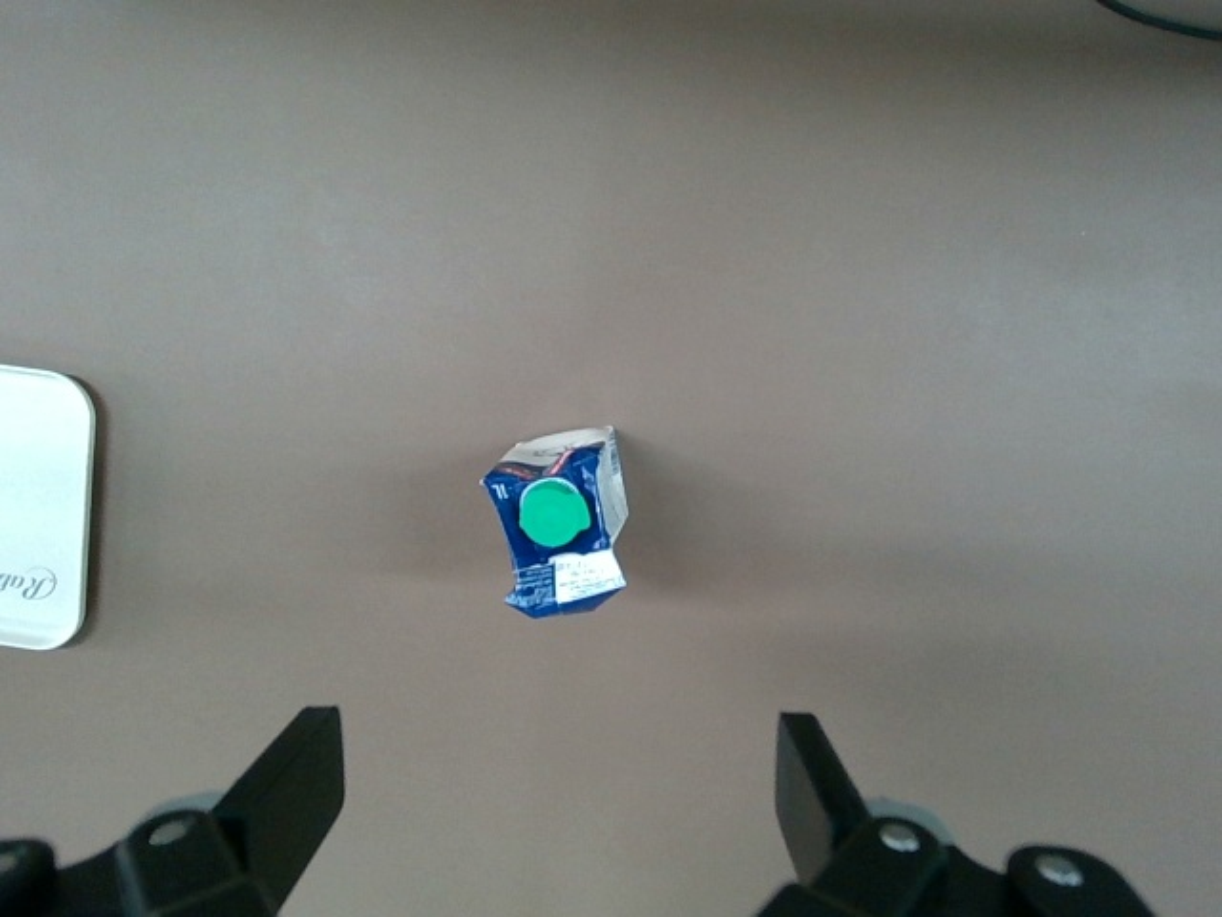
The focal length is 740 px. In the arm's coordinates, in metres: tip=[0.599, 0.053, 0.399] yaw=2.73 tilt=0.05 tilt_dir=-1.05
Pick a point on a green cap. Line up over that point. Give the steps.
Green cap: at (554, 514)
Going straight down, the gripper lands at: (606, 541)
Gap right in the picture ≈ -0.025 m
Gap up in the picture ≈ 0.015 m
Picture right, in the arm's axes = (cos(yaw), sin(yaw)) = (cos(2.73), sin(2.73)) = (-0.916, 0.400)
Picture up, in the arm's axes = (-sin(yaw), cos(yaw)) = (-0.400, -0.916)
Move = gap right * picture right + gap up * picture up = -0.025 * (-0.916, 0.400) + 0.015 * (-0.400, -0.916) = (0.017, -0.024) m
Goal = tip + move = (0.599, 0.053) + (0.017, -0.024) = (0.616, 0.029) m
Length of the move = sqrt(0.017^2 + (-0.024)^2) = 0.029 m
Lined up to begin with (within 0.02 m)? 0.029 >= 0.02, so no
